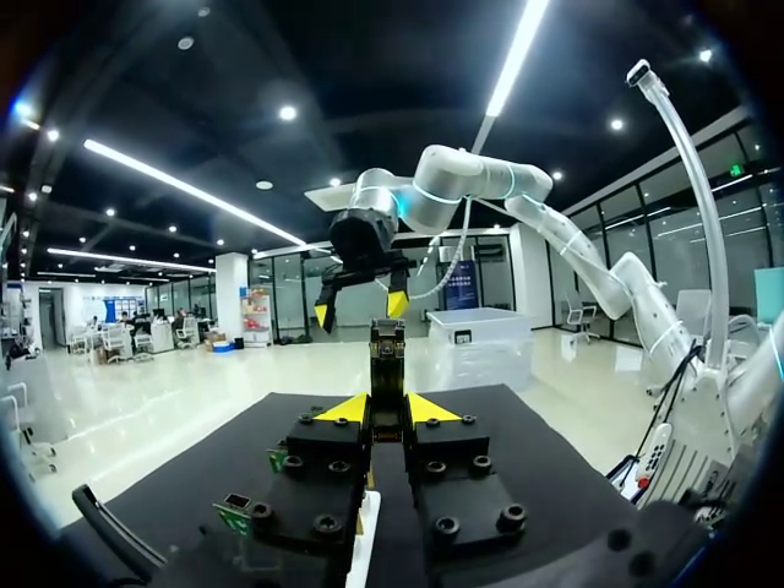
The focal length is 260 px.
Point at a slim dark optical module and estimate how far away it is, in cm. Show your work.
Position in the image: (388, 358)
Endpoints: (370, 380), (403, 380)
Apparent size = 403 - 370 = 33 px
True size ≈ 1.4 cm
Distance = focal length × true size / apparent size = 260 × 1.4 / 33 = 11.0 cm
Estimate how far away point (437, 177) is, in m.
0.418
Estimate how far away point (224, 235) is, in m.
4.409
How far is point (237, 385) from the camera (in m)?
2.855
